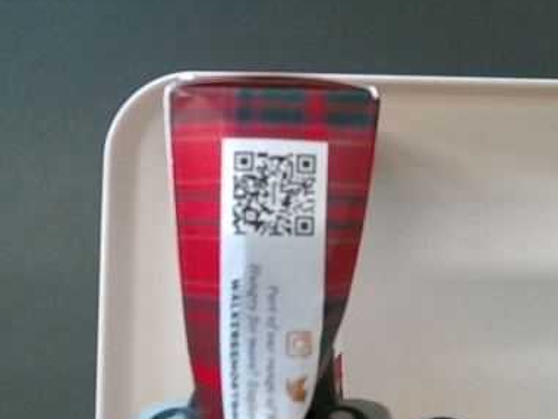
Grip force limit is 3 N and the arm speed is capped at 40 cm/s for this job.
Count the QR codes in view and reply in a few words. One QR code
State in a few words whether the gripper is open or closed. Open, around the package
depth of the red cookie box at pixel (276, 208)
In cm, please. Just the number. 10.0
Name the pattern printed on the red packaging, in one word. Tartan
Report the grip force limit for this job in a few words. 3 N
